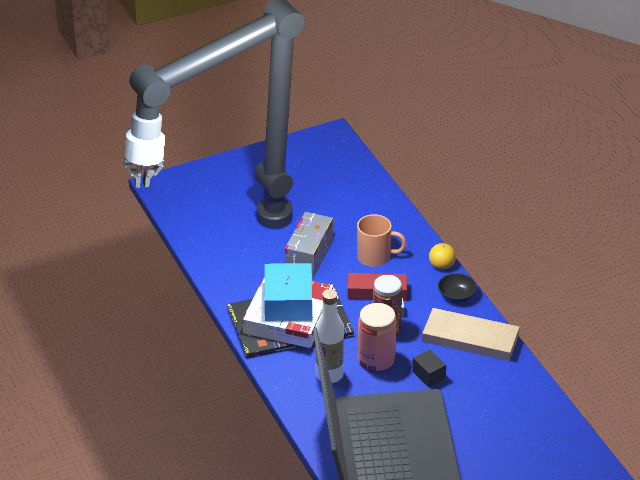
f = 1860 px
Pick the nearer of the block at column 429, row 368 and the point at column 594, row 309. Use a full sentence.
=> Of the block at column 429, row 368 and the point at column 594, row 309, nearest the camera position is the block at column 429, row 368.
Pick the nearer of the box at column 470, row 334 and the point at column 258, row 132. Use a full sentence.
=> Of the box at column 470, row 334 and the point at column 258, row 132, nearest the camera position is the box at column 470, row 334.
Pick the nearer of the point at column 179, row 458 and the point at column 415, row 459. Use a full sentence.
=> Of the point at column 179, row 458 and the point at column 415, row 459, nearest the camera position is the point at column 415, row 459.
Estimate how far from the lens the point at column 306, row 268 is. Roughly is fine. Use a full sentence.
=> In this image, the depth of the point at column 306, row 268 is roughly 4.1 metres.
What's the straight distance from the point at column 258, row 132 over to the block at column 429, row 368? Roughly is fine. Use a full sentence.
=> In the real scene, the point at column 258, row 132 and the block at column 429, row 368 are separated by 2.2 metres, point to point.
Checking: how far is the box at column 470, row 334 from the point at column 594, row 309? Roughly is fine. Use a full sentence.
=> The actual distance between the box at column 470, row 334 and the point at column 594, row 309 is close to 1.4 metres.
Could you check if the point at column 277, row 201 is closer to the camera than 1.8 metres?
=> no
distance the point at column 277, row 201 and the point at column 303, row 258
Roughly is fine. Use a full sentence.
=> The 3D distance between the point at column 277, row 201 and the point at column 303, row 258 comes to 0.2 metres.
